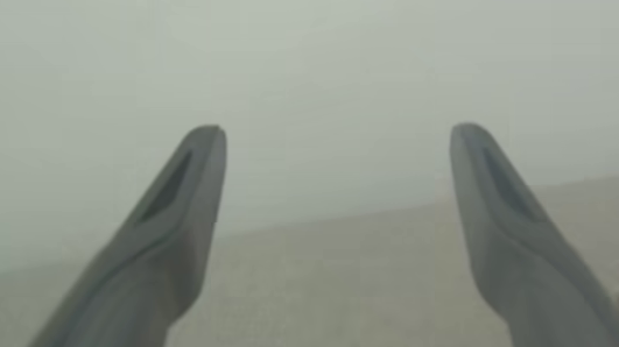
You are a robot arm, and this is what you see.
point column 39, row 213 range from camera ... 65 cm.
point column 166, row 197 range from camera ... 9 cm.
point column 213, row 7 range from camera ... 57 cm.
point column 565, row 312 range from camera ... 7 cm.
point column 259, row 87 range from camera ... 61 cm.
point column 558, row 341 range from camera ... 7 cm.
